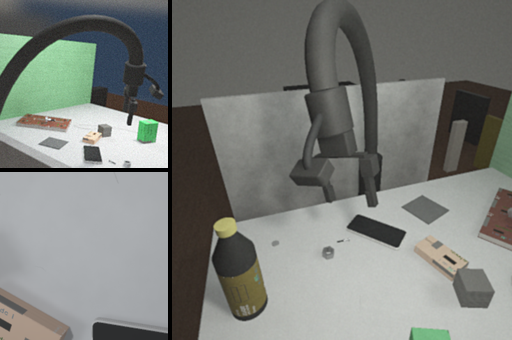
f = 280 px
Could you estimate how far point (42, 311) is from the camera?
approx. 33 cm
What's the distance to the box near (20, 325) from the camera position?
approx. 32 cm
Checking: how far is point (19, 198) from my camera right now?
approx. 30 cm
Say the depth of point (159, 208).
approx. 25 cm
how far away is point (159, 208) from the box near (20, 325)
approx. 20 cm
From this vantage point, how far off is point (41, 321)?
approx. 31 cm
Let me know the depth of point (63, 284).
approx. 31 cm
